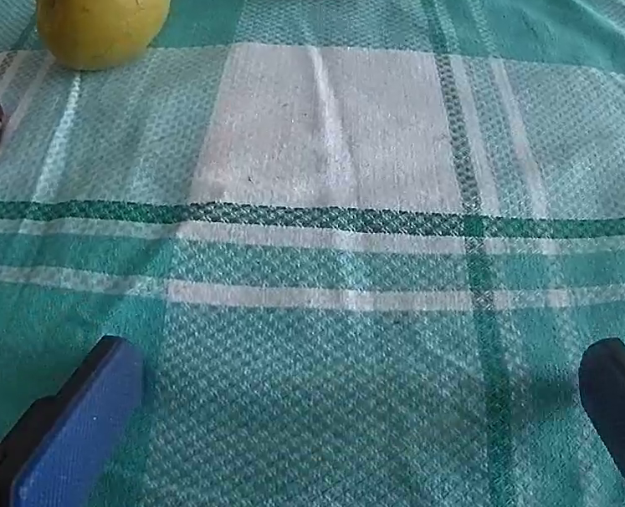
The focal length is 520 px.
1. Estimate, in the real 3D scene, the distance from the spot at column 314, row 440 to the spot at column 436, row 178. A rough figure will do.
About 82 mm.
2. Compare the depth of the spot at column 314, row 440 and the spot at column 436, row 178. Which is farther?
The spot at column 436, row 178.
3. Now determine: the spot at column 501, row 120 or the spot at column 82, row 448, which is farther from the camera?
The spot at column 501, row 120.
